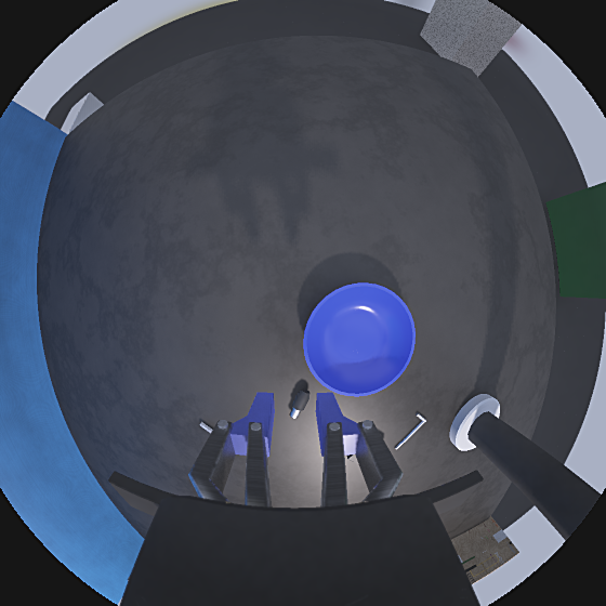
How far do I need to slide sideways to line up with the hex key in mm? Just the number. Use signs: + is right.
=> +159
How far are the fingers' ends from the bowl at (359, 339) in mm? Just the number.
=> 121
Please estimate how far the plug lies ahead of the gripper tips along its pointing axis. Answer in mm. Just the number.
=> 83
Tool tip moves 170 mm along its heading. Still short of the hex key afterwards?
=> Nope.
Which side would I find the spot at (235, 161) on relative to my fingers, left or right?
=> left
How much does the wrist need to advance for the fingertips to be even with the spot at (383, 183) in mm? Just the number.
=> 133
